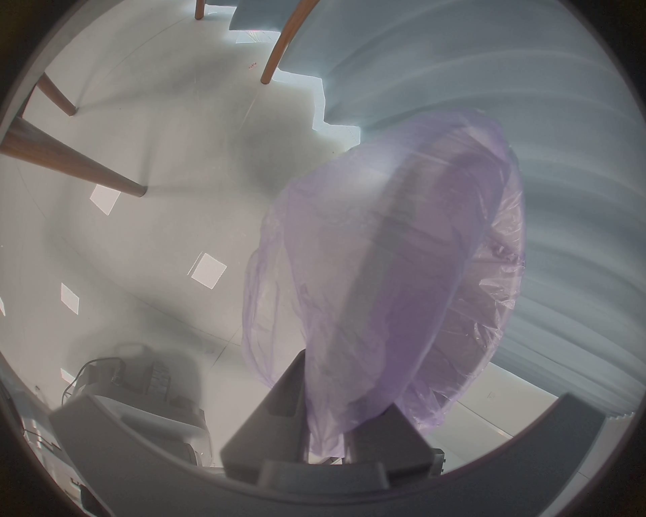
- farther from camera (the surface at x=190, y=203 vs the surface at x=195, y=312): The surface at x=195, y=312
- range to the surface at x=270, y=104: 36 cm
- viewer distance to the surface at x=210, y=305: 43 cm
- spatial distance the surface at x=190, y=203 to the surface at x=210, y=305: 28 cm
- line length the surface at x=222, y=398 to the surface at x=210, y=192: 73 cm
